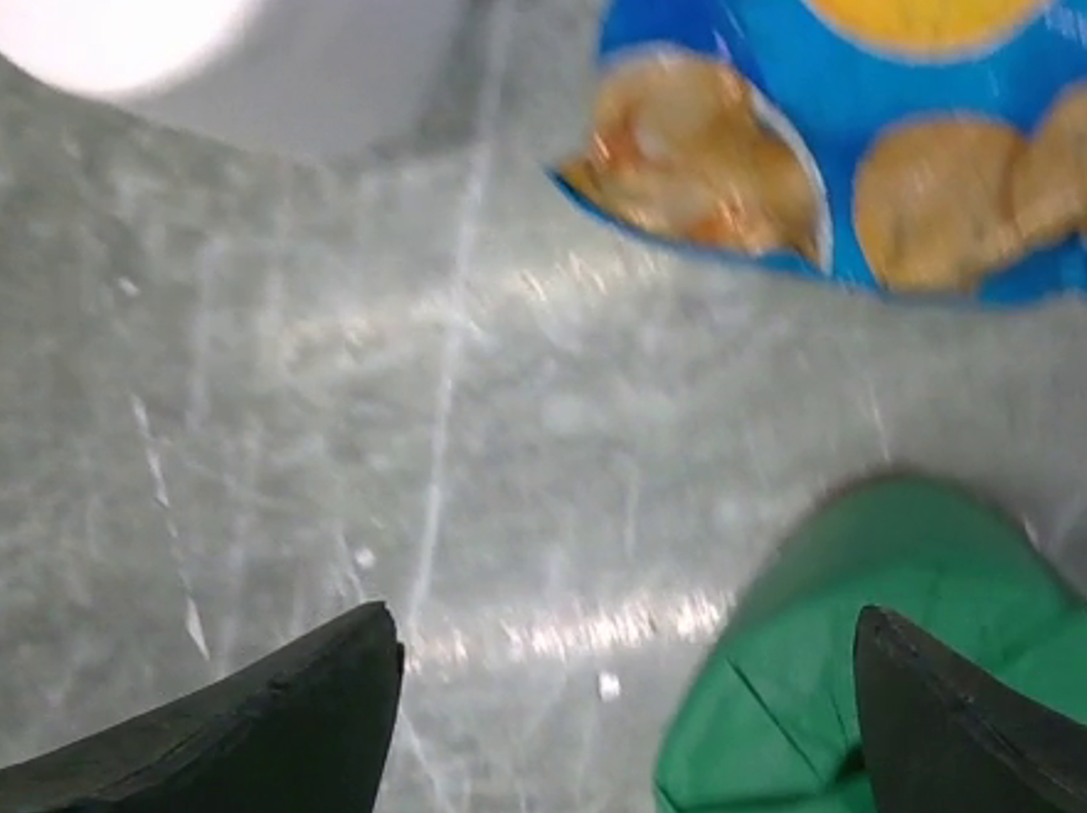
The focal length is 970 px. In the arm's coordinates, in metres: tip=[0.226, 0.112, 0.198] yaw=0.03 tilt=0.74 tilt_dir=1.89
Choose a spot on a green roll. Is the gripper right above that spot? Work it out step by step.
Green roll: at (762, 782)
Spot straight below the gripper: (791, 474)
Offset right in the picture ~ 0.009 m (measured parallel to the ground, though from here the point appears left of the landing spot)
Offset up in the picture ~ -0.058 m
Picture right, in the arm's axes = (cos(yaw), sin(yaw)) = (cos(0.03), sin(0.03)) = (1.000, 0.030)
Picture up, in the arm's axes = (-sin(yaw), cos(yaw)) = (-0.030, 1.000)
Move = offset right * picture right + offset up * picture up = 0.009 * (1.000, 0.030) + (-0.058) * (-0.030, 1.000) = (0.011, -0.058) m
Goal = tip + move = (0.226, 0.112) + (0.011, -0.058) = (0.237, 0.054) m
Distance to move = sqrt(0.011**2 + (-0.058)**2) = 0.059 m
Lined up (within 0.02 m)? 0.059 >= 0.02, so no
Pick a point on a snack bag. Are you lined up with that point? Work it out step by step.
Snack bag: at (893, 109)
Spot straight below the gripper: (791, 474)
Offset right in the picture ~ 0.030 m
Offset up in the picture ~ 0.112 m
Picture right, in the arm's axes = (cos(yaw), sin(yaw)) = (cos(0.03), sin(0.03)) = (1.000, 0.030)
Picture up, in the arm's axes = (-sin(yaw), cos(yaw)) = (-0.030, 1.000)
Move = offset right * picture right + offset up * picture up = 0.030 * (1.000, 0.030) + 0.112 * (-0.030, 1.000) = (0.027, 0.113) m
Goal = tip + move = (0.226, 0.112) + (0.027, 0.113) = (0.253, 0.225) m
Distance to move = sqrt(0.027**2 + 0.113**2) = 0.116 m
Lined up (within 0.02 m)? 0.116 >= 0.02, so no
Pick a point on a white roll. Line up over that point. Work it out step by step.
White roll: at (274, 38)
Spot straight below the gripper: (791, 474)
Offset right in the picture ~ -0.127 m
Offset up in the picture ~ 0.125 m
Picture right, in the arm's axes = (cos(yaw), sin(yaw)) = (cos(0.03), sin(0.03)) = (1.000, 0.030)
Picture up, in the arm's axes = (-sin(yaw), cos(yaw)) = (-0.030, 1.000)
Move = offset right * picture right + offset up * picture up = -0.127 * (1.000, 0.030) + 0.125 * (-0.030, 1.000) = (-0.131, 0.121) m
Goal = tip + move = (0.226, 0.112) + (-0.131, 0.121) = (0.095, 0.233) m
Distance to move = sqrt((-0.131)**2 + 0.121**2) = 0.178 m
Lined up before the move (within 0.02 m)? 0.178 >= 0.02, so no
